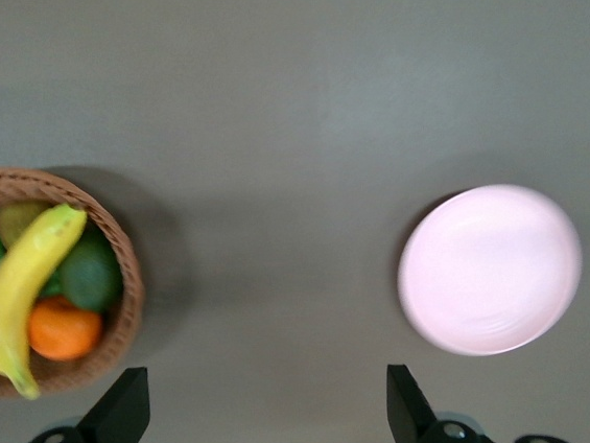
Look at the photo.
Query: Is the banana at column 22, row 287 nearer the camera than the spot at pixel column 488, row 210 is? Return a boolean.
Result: True
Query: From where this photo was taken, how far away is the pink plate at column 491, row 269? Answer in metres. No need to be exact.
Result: 0.47 metres
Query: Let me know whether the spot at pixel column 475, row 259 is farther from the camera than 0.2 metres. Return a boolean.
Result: True
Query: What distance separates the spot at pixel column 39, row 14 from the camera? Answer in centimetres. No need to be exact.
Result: 43 centimetres
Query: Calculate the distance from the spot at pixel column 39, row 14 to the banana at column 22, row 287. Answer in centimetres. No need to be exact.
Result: 29 centimetres
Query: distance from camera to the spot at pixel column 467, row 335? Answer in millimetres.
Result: 476 millimetres
